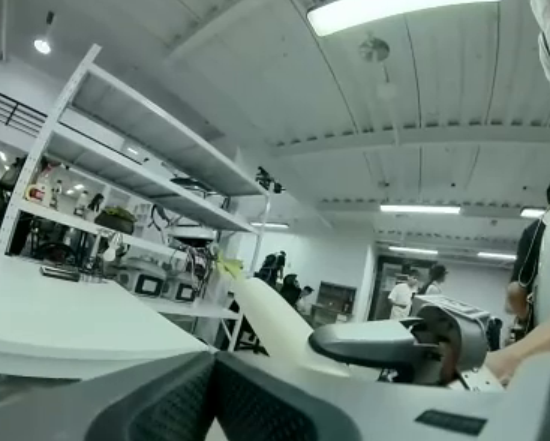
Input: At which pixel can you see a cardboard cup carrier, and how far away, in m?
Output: Cardboard cup carrier not visible.
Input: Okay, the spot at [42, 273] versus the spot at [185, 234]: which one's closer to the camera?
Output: The spot at [42, 273].
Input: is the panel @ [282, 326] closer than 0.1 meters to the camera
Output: No.
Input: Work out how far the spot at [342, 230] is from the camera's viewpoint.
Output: ~5.34 meters.
